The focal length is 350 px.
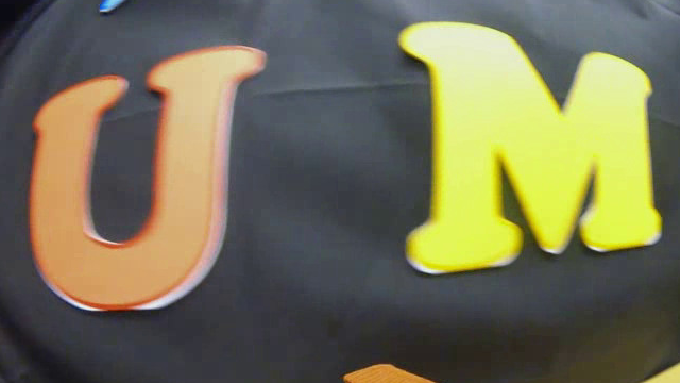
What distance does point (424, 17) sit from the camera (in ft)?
1.045

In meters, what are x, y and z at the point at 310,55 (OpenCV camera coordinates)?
(-0.040, -0.153, 0.318)

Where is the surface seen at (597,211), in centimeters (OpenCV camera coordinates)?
(28.7, 1.3, 30.4)

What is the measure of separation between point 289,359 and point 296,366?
0.47 inches

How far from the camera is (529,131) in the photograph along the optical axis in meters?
0.310

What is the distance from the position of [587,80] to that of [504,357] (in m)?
0.397

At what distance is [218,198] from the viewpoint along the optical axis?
30.7 centimetres

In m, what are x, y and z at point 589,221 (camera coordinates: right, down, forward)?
(0.274, 0.028, 0.304)

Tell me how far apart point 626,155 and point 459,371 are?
0.364 meters

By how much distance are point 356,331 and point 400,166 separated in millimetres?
181

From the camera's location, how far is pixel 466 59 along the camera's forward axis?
31.4 centimetres

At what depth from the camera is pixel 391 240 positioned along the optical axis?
0.305 meters

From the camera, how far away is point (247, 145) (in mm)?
312

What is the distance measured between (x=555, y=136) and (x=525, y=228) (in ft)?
0.399

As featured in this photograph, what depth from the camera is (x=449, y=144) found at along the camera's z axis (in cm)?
30.9

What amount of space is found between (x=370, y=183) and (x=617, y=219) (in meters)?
0.298

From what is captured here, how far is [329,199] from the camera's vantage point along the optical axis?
0.308m

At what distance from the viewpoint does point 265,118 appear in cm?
31.3
